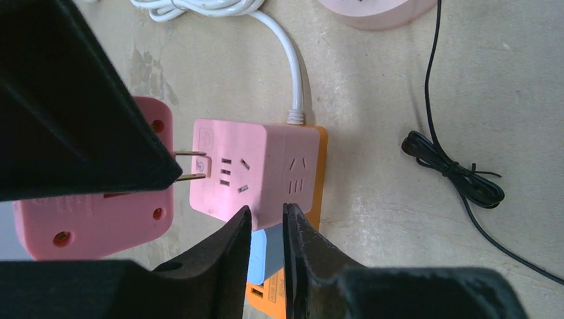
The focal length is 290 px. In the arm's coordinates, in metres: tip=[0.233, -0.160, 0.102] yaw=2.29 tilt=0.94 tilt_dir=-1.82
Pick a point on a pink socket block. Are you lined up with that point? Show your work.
Pink socket block: pixel (259, 161)
Spot straight below the gripper: (347, 183)
Gap right in the image ≈ -0.008 m
Gap up in the image ≈ 0.024 m
Image right, in the arm's axes = (cos(yaw), sin(yaw)) = (cos(2.29), sin(2.29)) = (-0.659, 0.752)
Image up, in the arm's axes = (-sin(yaw), cos(yaw)) = (-0.752, -0.659)
Move = gap right * image right + gap up * image up = -0.008 * (-0.659, 0.752) + 0.024 * (-0.752, -0.659) = (-0.013, -0.022) m
New position = tip + move = (0.233, -0.160) + (-0.013, -0.022) = (0.220, -0.182) m
Length of the move = sqrt((-0.013)^2 + (-0.022)^2) = 0.026 m
Lined up (within 0.02 m)? 0.026 >= 0.02, so no
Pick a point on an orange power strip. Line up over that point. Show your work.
Orange power strip: pixel (265, 296)
Spot straight below the gripper: (347, 183)
Gap right in the image ≈ -0.055 m
Gap up in the image ≈ -0.096 m
Image right, in the arm's axes = (cos(yaw), sin(yaw)) = (cos(2.29), sin(2.29)) = (-0.659, 0.752)
Image up, in the arm's axes = (-sin(yaw), cos(yaw)) = (-0.752, -0.659)
Move = gap right * image right + gap up * image up = -0.055 * (-0.659, 0.752) + (-0.096) * (-0.752, -0.659) = (0.108, 0.022) m
New position = tip + move = (0.233, -0.160) + (0.108, 0.022) = (0.341, -0.138) m
Length of the move = sqrt(0.108^2 + 0.022^2) = 0.110 m
Lined up to begin with (within 0.02 m)? 0.110 >= 0.02, so no
